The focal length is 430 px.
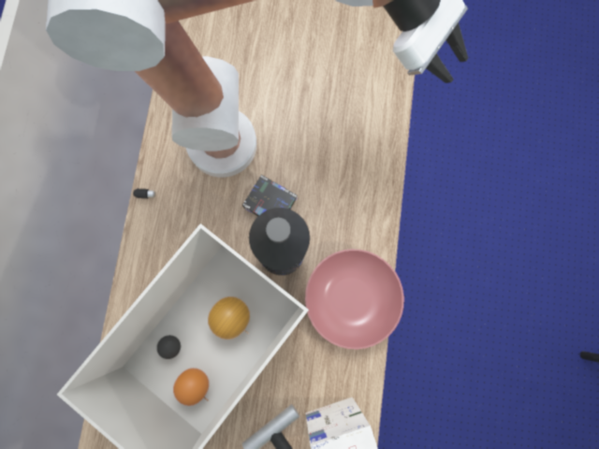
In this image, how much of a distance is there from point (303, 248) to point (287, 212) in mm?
55

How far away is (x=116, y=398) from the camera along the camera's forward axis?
2.205 ft

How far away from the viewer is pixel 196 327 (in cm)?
80.8

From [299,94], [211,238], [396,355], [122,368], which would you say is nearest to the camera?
[211,238]

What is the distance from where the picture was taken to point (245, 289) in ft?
2.696

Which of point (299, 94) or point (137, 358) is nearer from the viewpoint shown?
point (137, 358)

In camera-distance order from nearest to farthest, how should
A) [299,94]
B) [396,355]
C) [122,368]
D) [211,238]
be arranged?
[211,238] → [122,368] → [299,94] → [396,355]

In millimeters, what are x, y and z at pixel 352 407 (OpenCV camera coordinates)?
(91, 316, 736)

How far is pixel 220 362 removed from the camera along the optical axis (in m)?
0.799

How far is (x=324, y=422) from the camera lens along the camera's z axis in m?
0.704

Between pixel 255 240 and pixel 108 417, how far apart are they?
0.332m

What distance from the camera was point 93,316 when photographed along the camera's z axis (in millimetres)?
1096

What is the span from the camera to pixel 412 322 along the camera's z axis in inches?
57.07

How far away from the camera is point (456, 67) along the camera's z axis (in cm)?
160.6

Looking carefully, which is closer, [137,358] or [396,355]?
[137,358]

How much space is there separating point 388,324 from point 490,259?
0.865m

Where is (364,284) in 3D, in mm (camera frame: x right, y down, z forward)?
(126, 117, 828)

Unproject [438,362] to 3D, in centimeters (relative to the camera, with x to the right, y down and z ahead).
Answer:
(46.7, 46.4, 143.1)

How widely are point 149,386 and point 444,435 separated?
104.1cm

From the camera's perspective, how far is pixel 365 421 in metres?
0.648

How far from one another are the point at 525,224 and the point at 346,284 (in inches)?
39.29

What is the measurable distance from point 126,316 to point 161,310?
0.157 m
